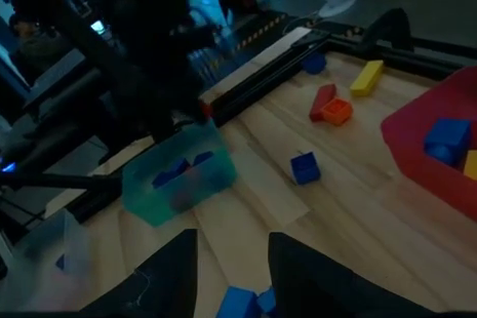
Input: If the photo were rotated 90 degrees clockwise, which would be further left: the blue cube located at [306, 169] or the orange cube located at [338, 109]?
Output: the blue cube
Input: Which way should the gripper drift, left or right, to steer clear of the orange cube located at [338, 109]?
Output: left
